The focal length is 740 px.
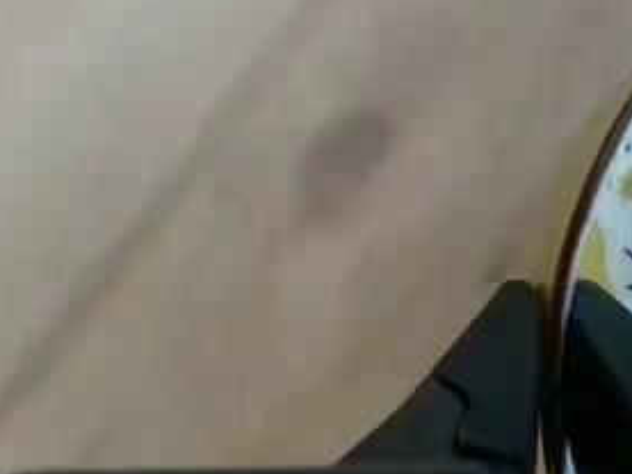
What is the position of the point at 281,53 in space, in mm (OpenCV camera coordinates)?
(-8, -44, 180)

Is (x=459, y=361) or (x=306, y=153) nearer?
(x=459, y=361)

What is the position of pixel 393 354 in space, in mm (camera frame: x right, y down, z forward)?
(19, 28, 179)

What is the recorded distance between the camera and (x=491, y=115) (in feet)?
0.615

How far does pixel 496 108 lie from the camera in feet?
0.616

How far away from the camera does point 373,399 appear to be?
0.177 m

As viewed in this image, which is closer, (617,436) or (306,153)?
(617,436)

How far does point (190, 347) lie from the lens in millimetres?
172

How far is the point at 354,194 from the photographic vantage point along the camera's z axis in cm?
18.0

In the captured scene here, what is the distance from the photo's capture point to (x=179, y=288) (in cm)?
17.2

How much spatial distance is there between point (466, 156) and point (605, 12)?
63 mm

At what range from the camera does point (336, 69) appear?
18.2cm

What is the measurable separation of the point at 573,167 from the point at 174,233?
10.2 centimetres

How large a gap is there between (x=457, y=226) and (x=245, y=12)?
0.073 meters

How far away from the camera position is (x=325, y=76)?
18.1cm

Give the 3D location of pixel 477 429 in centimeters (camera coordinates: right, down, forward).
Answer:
(1.4, 1.6, 6.2)

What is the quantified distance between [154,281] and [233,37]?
0.059 meters

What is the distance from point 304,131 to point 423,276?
4.5 centimetres

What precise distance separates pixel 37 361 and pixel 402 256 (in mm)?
80

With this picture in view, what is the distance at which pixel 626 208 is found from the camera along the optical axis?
125 mm

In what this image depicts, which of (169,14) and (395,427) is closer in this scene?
(395,427)
